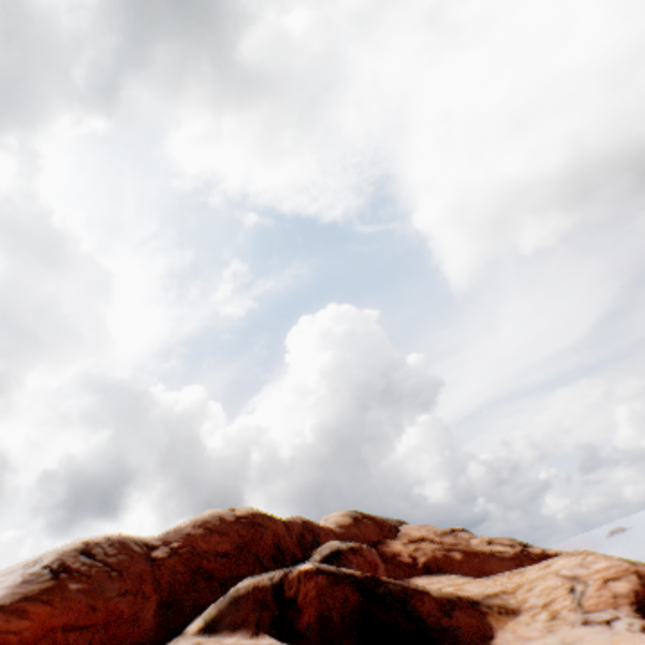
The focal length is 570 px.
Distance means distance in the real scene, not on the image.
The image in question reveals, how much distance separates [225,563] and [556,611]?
13722mm

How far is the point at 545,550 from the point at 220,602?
2641cm

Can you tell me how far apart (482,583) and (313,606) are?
37.2 feet

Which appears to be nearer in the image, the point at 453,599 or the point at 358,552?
the point at 453,599

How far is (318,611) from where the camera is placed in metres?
21.4

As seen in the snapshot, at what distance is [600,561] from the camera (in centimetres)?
2614

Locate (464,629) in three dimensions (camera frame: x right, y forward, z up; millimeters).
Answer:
(5114, 22491, -11848)

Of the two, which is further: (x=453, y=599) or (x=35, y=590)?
(x=453, y=599)

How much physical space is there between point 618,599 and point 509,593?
4.63 m

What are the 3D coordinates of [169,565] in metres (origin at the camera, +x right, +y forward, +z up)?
(-6.94, 24.68, -11.01)

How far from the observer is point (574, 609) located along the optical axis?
76.2ft

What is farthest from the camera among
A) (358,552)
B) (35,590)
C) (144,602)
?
(358,552)

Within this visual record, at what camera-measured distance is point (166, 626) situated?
76.4ft

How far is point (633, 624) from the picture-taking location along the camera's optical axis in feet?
68.5

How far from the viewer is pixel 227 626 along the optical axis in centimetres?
2060

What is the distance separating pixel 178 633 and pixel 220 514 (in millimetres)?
7295

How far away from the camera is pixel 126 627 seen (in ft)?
72.6

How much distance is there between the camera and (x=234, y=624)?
67.7ft

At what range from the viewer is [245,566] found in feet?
87.7

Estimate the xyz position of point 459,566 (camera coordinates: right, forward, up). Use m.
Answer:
(7.74, 35.42, -14.92)

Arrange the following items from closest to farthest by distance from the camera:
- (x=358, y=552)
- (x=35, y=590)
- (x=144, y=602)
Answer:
(x=35, y=590) → (x=144, y=602) → (x=358, y=552)

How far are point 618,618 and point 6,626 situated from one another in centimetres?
2153
